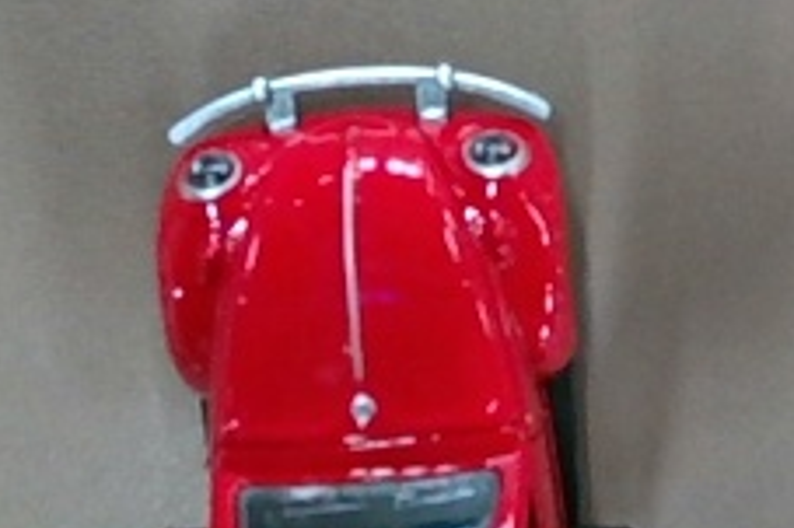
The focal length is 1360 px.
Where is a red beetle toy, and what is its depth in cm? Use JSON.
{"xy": [369, 277], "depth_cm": 13.5}
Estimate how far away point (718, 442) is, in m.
0.166
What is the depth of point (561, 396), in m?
0.164
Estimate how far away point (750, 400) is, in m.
0.165
